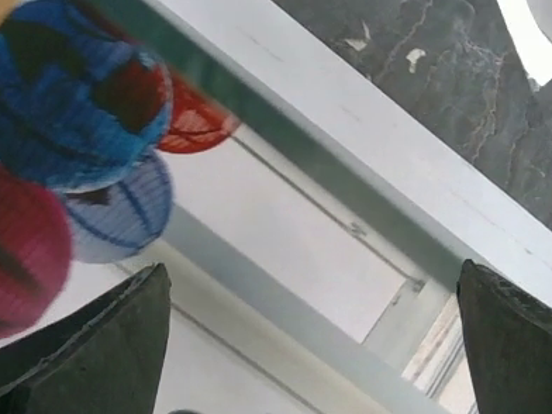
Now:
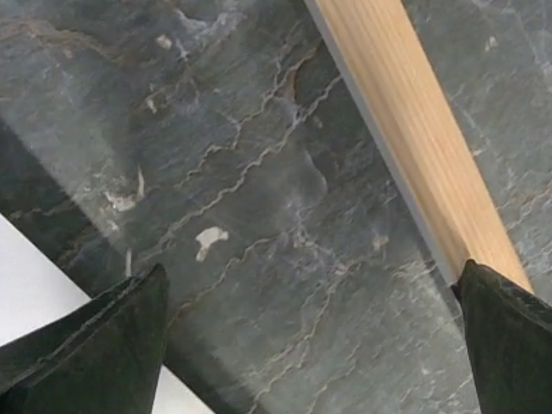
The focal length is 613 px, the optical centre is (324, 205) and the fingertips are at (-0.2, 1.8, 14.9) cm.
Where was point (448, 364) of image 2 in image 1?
out of view
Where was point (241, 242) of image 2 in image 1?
[434, 55]
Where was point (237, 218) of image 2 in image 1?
[427, 40]
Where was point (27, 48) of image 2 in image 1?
out of view
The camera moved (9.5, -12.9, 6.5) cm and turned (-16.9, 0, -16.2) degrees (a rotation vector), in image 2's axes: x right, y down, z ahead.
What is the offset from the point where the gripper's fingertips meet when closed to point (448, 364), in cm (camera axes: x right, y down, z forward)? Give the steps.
In image 1: out of view, so can't triangulate
Estimated depth ≈ 18.2 cm
Right of the camera = (x - centre x) × depth / focal length = (448 - 324) × 18.2 / 613 = 3.7 cm
Down from the camera = (y - centre y) × depth / focal length = (364 - 205) × 18.2 / 613 = 4.7 cm
Offset = (right, down, depth) - fingertips = (3.7, 4.7, 18.2) - (-0.2, 1.8, 14.9) = (3.9, 2.9, 3.3) cm
If I closed now, would that point be between the fingertips? no
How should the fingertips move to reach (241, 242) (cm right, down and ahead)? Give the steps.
In image 1: (434, 55)
Lens distortion: small
Without the rotation = (434, 55) rotated by (16.9, 0, 16.2) degrees = (516, -112)
Shift in y = -112 - 242 = -354 px
Pixels from centre = -112 - 205 = -317 px
Depth = (focal length × move down - pixels from centre × move ahead) / shift = (613 × (-12.9) - (-317) × 6.5) / (-354) = (-7907.7 - (-2060.5)) / (-354) = -5847.2 / (-354) = 16.5 cm
Right of the camera = (x - centre x) × depth / focal length = (241 - 324) × 16.5 / 613 = -2.2 cm
Down from the camera = (y - centre y) × depth / focal length = (242 - 205) × 16.5 / 613 = 1.0 cm
Offset = (right, down, depth) - fingertips = (-2.2, 1.0, 16.5) - (-0.2, 1.8, 14.9) = (-2.0, -0.8, 1.6) cm
If I closed now, would that point be between the fingertips? no
